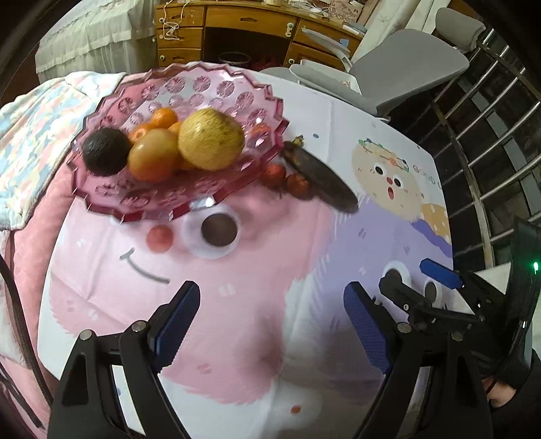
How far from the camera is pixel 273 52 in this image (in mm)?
1021

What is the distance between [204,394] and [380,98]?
2.418ft

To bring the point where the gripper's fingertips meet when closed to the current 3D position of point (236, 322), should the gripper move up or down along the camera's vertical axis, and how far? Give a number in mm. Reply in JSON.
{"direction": "down", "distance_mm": 60}

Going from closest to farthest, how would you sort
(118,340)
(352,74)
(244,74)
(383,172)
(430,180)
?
(118,340), (244,74), (383,172), (430,180), (352,74)

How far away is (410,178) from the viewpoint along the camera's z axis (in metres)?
0.341

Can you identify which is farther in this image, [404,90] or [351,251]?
[404,90]

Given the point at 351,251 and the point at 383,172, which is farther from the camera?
the point at 383,172

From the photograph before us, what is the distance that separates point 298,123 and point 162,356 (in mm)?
352

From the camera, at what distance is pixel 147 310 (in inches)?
7.13

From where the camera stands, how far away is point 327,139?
31.6cm

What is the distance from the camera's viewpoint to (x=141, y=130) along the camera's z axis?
0.684ft

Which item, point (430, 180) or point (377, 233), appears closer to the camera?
point (377, 233)

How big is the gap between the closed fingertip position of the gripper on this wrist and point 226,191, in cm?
8.7

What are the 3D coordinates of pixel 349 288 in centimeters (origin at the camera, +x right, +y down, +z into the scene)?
(4.4, 3.2, 10.6)

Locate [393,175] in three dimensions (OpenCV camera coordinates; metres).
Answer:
(0.227, -0.099, 0.328)

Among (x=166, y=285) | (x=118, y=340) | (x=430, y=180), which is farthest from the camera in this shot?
(x=430, y=180)

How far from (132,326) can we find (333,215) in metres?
0.250

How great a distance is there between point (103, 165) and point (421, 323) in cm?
29.8

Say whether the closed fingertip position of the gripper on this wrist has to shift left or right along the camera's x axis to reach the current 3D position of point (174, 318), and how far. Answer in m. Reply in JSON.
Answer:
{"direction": "left", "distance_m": 0.042}

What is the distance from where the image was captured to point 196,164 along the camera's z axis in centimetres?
19.3

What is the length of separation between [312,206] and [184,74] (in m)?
0.284

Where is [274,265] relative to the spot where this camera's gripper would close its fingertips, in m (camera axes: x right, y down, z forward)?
(0.005, 0.004, 0.096)

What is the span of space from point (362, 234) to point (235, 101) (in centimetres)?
26.1

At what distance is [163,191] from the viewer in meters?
0.208

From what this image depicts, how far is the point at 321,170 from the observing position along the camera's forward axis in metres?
0.234

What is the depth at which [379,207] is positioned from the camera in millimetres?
290

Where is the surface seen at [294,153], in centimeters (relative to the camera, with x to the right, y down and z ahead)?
(2.9, -9.2, 23.7)
